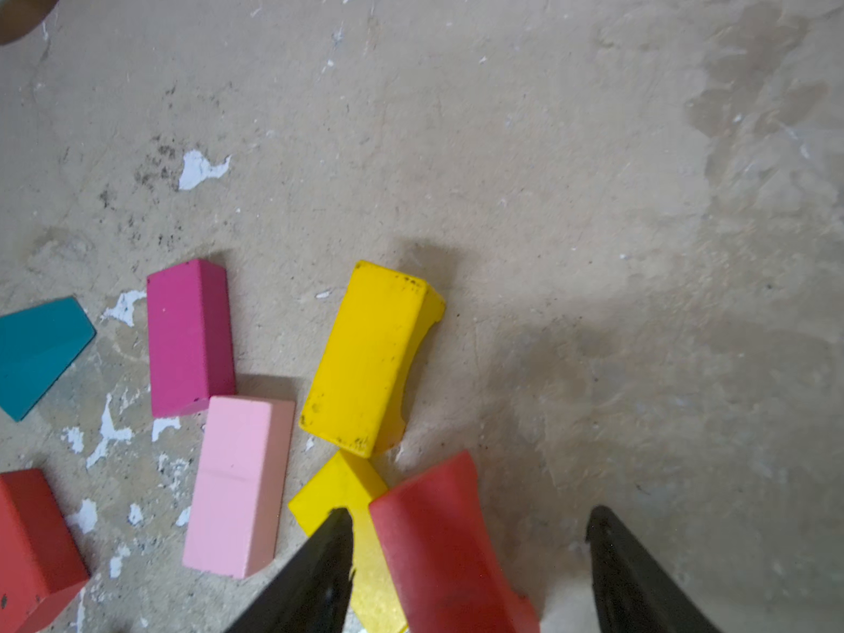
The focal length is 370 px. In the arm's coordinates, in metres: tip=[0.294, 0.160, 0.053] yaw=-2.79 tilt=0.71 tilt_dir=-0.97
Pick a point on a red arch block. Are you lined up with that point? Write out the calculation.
Red arch block: at (445, 555)
Going straight down, the gripper lands at: (476, 512)
Offset right in the image ≈ -0.009 m
Offset up in the image ≈ -0.012 m
Image right, in the arm's axes = (cos(yaw), sin(yaw)) = (cos(-2.79), sin(-2.79)) = (-0.939, -0.344)
Image up, in the arm's axes = (-sin(yaw), cos(yaw)) = (0.344, -0.939)
Move = offset right * image right + offset up * image up = -0.009 * (-0.939, -0.344) + (-0.012) * (0.344, -0.939) = (0.004, 0.014) m
Target = tip + move = (0.294, 0.160) + (0.004, 0.014) = (0.298, 0.174) m
Distance to move = sqrt(0.004^2 + 0.014^2) = 0.015 m
Lined up (within 0.02 m)? 0.015 < 0.02, so yes
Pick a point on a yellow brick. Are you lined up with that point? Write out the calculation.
Yellow brick: at (339, 481)
Going straight down, the gripper lands at: (476, 512)
Offset right in the image ≈ -0.053 m
Offset up in the image ≈ 0.003 m
Image right, in the arm's axes = (cos(yaw), sin(yaw)) = (cos(-2.79), sin(-2.79)) = (-0.939, -0.344)
Image up, in the arm's axes = (-sin(yaw), cos(yaw)) = (0.344, -0.939)
Move = offset right * image right + offset up * image up = -0.053 * (-0.939, -0.344) + 0.003 * (0.344, -0.939) = (0.051, 0.015) m
Target = tip + move = (0.294, 0.160) + (0.051, 0.015) = (0.345, 0.175) m
Distance to move = sqrt(0.051^2 + 0.015^2) = 0.053 m
Lined up (within 0.02 m)? 0.053 >= 0.02, so no
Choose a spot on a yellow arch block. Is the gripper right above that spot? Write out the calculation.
Yellow arch block: at (363, 353)
Going straight down, the gripper lands at: (476, 512)
Offset right in the image ≈ -0.037 m
Offset up in the image ≈ 0.045 m
Image right, in the arm's axes = (cos(yaw), sin(yaw)) = (cos(-2.79), sin(-2.79)) = (-0.939, -0.344)
Image up, in the arm's axes = (-sin(yaw), cos(yaw)) = (0.344, -0.939)
Move = offset right * image right + offset up * image up = -0.037 * (-0.939, -0.344) + 0.045 * (0.344, -0.939) = (0.050, -0.030) m
Target = tip + move = (0.294, 0.160) + (0.050, -0.030) = (0.344, 0.130) m
Distance to move = sqrt(0.050^2 + (-0.030)^2) = 0.058 m
Lined up (within 0.02 m)? 0.058 >= 0.02, so no
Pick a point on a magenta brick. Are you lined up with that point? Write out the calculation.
Magenta brick: at (191, 337)
Going straight down, the gripper lands at: (476, 512)
Offset right in the image ≈ -0.123 m
Offset up in the image ≈ 0.057 m
Image right, in the arm's axes = (cos(yaw), sin(yaw)) = (cos(-2.79), sin(-2.79)) = (-0.939, -0.344)
Image up, in the arm's axes = (-sin(yaw), cos(yaw)) = (0.344, -0.939)
Move = offset right * image right + offset up * image up = -0.123 * (-0.939, -0.344) + 0.057 * (0.344, -0.939) = (0.135, -0.011) m
Target = tip + move = (0.294, 0.160) + (0.135, -0.011) = (0.429, 0.149) m
Distance to move = sqrt(0.135^2 + (-0.011)^2) = 0.135 m
Lined up (within 0.02 m)? 0.135 >= 0.02, so no
